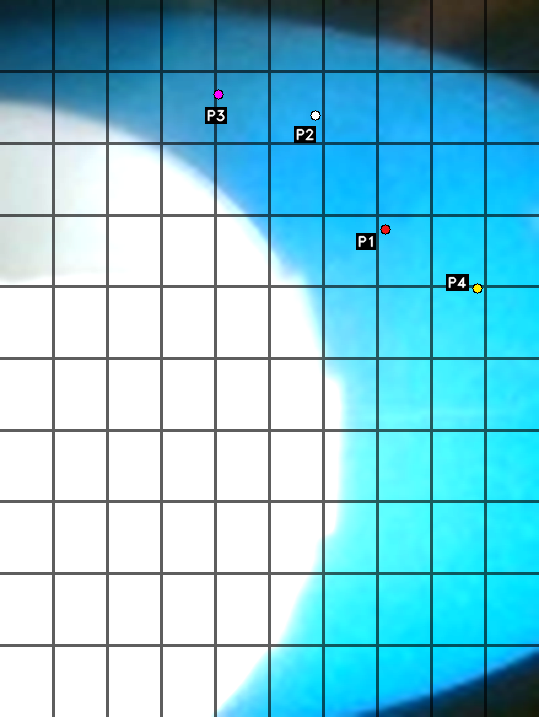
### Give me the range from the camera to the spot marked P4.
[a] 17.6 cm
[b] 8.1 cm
[b]

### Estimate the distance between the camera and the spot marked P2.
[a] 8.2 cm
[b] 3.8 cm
[a]

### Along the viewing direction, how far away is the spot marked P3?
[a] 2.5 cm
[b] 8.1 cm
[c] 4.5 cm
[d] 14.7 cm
[b]

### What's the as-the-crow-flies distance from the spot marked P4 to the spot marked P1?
0.8 cm

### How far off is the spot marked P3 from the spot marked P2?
0.7 cm

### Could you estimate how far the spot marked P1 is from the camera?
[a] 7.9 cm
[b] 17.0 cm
[a]

